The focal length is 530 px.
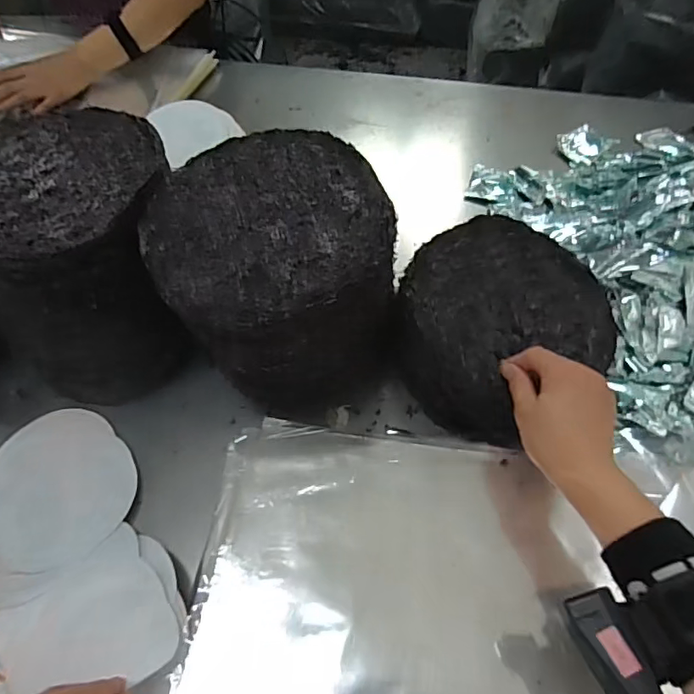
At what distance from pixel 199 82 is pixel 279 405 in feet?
2.270

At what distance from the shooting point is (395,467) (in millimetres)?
494

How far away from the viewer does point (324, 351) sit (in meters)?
0.483

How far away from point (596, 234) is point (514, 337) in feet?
0.640

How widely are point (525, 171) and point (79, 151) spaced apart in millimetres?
570

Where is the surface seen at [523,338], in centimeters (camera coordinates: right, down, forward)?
(17.2, -0.9, 51.7)

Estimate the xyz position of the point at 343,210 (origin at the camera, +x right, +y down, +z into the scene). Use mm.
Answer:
(-3, -115, 445)

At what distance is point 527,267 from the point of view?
0.543 m

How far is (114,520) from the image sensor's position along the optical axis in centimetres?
49.8

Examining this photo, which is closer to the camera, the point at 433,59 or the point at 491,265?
the point at 491,265

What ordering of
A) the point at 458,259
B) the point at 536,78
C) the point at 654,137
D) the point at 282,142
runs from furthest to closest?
the point at 536,78 → the point at 654,137 → the point at 458,259 → the point at 282,142

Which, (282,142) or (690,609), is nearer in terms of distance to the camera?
(690,609)

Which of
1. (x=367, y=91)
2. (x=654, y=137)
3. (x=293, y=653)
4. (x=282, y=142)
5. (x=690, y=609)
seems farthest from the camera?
(x=367, y=91)

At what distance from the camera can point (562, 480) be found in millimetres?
388

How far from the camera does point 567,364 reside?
1.395 ft

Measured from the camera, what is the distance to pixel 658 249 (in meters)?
0.556

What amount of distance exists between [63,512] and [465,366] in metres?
0.409

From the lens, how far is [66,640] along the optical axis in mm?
412

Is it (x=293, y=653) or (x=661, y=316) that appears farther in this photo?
(x=661, y=316)

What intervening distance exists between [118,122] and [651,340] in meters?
0.586

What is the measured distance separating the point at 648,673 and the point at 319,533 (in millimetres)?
257

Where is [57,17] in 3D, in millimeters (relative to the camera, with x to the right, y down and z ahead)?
(-598, -680, 1089)

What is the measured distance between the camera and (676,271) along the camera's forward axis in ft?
1.805
